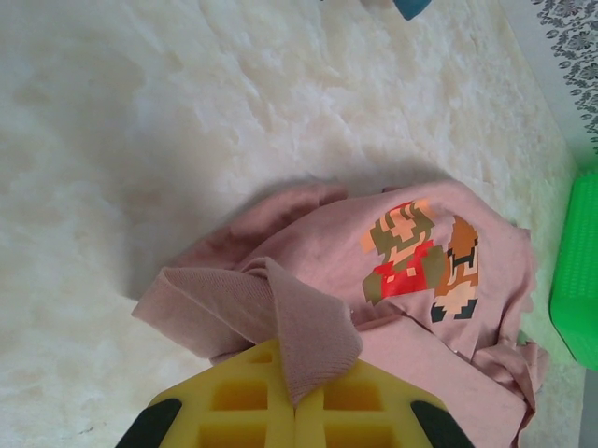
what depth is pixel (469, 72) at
approx. 449 millimetres
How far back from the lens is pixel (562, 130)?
approx. 650 millimetres
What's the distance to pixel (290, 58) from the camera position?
approx. 272 millimetres
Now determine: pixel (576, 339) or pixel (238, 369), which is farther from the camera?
pixel (576, 339)
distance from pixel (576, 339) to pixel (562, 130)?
approx. 361 millimetres
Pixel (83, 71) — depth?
approx. 186 millimetres
